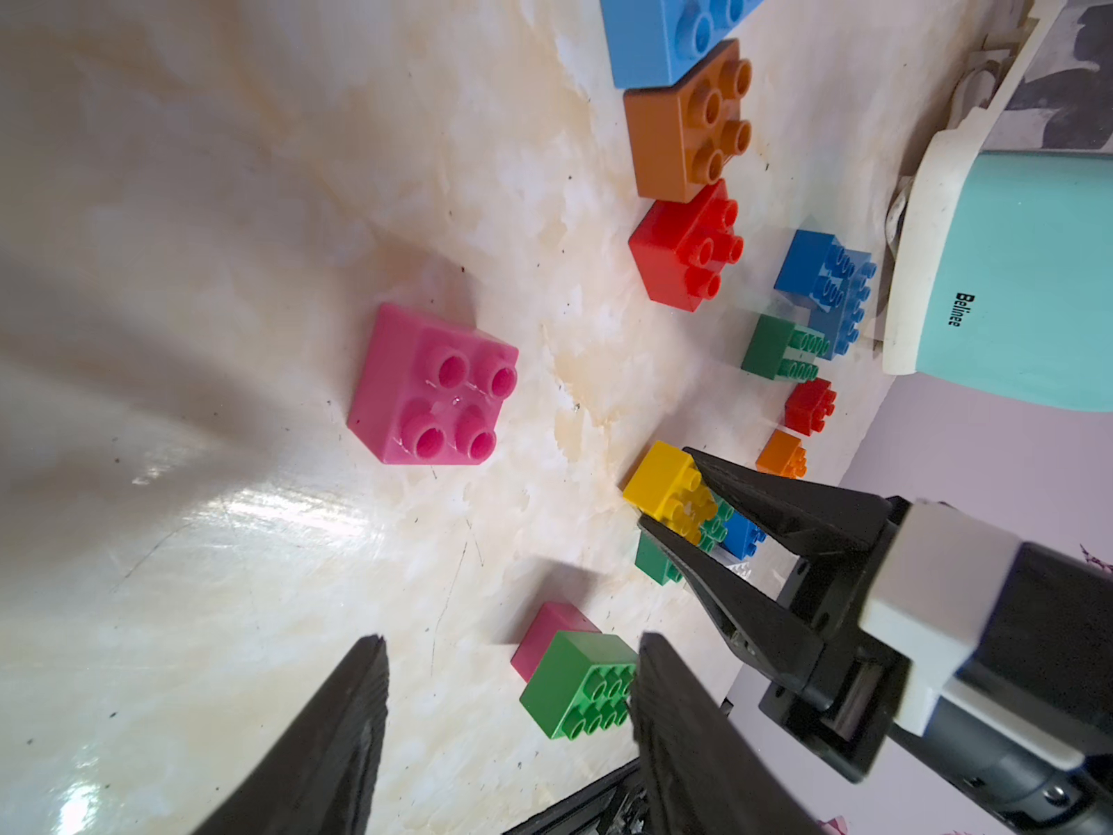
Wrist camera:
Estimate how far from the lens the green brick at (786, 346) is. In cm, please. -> 25.5 cm
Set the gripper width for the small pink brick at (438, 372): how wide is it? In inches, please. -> 1.3 in
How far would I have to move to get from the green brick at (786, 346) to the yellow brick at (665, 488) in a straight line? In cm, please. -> 11.1 cm
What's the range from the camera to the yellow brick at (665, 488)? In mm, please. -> 215 mm
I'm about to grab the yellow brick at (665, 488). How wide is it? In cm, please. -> 2.9 cm
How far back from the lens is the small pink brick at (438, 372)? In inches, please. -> 3.9 in
